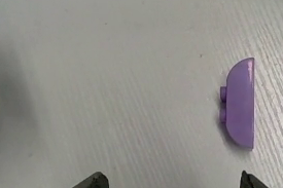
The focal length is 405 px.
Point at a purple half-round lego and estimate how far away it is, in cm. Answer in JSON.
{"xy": [239, 102], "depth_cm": 27.8}
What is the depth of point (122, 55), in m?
0.325
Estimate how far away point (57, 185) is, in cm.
32.2
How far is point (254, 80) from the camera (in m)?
0.282
